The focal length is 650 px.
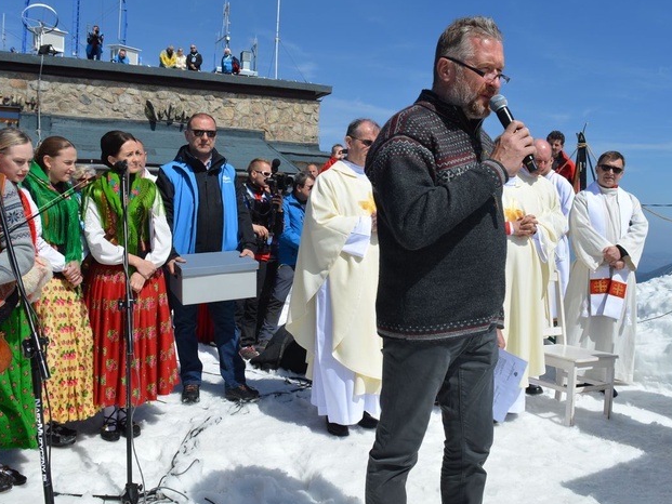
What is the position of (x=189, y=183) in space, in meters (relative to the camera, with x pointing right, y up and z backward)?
(-1.10, 0.52, -4.87)

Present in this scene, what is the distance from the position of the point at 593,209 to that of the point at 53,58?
12.3 meters

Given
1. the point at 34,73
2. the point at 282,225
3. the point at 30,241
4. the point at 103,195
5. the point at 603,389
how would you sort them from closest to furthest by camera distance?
the point at 30,241 < the point at 103,195 < the point at 603,389 < the point at 282,225 < the point at 34,73

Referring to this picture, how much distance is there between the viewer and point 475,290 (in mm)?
2289

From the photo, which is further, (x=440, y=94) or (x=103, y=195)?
(x=103, y=195)

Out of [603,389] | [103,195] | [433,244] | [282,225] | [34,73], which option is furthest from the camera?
[34,73]

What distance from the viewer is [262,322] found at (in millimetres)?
7229

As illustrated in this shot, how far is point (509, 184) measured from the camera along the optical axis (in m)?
4.86

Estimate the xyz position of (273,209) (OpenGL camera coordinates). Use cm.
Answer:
(-71, 49, -736)

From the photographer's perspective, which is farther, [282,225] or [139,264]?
[282,225]

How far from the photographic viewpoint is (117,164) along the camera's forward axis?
305cm

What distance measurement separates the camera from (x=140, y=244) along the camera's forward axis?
4273 mm

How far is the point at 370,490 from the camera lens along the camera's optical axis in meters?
2.37

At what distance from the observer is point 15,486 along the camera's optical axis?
11.1 ft

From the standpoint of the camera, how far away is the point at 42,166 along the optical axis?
412 cm

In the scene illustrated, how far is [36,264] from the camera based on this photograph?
3398mm

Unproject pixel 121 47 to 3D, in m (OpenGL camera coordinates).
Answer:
(-5.14, 4.92, -15.47)

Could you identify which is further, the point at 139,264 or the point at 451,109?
the point at 139,264

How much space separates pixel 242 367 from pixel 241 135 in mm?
11805

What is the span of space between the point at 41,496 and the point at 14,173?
174 cm

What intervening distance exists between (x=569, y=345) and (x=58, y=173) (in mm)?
4182

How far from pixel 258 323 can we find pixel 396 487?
16.4 feet

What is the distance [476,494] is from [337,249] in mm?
2006
